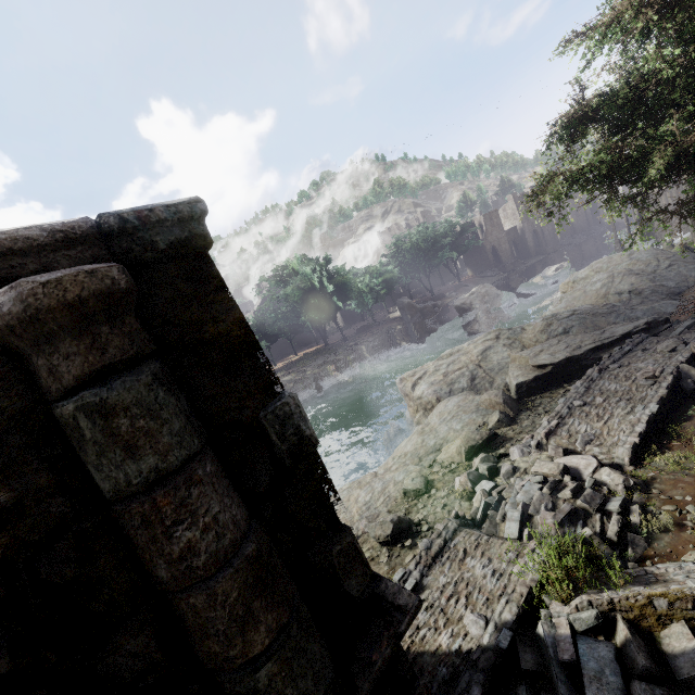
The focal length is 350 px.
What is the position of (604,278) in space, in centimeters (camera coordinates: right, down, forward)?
(1483, -398, 2006)

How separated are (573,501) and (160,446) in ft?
22.9

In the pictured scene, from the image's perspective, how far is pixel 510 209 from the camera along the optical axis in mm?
67562

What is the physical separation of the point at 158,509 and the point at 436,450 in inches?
420

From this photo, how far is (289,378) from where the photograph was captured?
37281 millimetres

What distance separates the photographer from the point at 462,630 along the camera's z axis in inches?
192

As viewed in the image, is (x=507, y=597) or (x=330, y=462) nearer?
(x=507, y=597)

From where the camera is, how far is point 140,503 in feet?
6.28

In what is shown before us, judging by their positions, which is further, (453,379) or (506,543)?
(453,379)

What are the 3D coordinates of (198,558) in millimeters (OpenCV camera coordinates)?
(-851, 1204, 1980)

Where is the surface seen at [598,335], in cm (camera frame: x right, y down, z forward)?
(964, -48, 1332)

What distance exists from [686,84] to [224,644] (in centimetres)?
1621

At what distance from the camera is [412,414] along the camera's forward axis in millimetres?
17750

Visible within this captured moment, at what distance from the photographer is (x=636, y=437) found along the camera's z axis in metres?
7.24

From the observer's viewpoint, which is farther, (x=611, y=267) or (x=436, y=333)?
(x=436, y=333)

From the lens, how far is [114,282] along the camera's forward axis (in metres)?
1.89

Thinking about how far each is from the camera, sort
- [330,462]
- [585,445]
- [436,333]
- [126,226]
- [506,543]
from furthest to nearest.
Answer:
[436,333] > [330,462] > [585,445] > [506,543] > [126,226]

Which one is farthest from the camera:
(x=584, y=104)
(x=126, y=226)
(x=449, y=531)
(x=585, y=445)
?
(x=584, y=104)

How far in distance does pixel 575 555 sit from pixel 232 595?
197 inches

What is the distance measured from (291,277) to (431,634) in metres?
43.2

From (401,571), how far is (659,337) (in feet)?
37.6

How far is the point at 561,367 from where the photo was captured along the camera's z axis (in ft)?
40.7

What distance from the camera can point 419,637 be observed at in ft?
16.6
